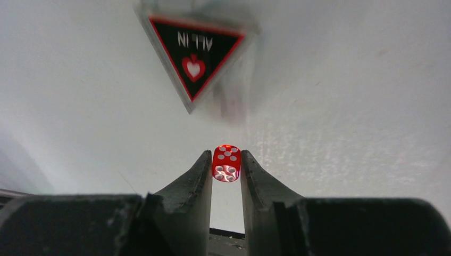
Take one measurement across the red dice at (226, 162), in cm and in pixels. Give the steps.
True size ≈ 2.3 cm
Edges: (226, 145), (226, 182)
Size in pixels = 182 - 145 = 37 px
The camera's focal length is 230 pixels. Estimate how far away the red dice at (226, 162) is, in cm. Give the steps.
Depth = focal length * true size / size in pixels = 230 * 2.3 / 37 = 14.3 cm
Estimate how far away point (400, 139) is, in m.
0.142
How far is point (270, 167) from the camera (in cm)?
18.1
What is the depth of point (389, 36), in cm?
11.2
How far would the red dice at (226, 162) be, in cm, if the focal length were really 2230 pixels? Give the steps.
Depth = focal length * true size / size in pixels = 2230 * 2.3 / 37 = 138.6 cm
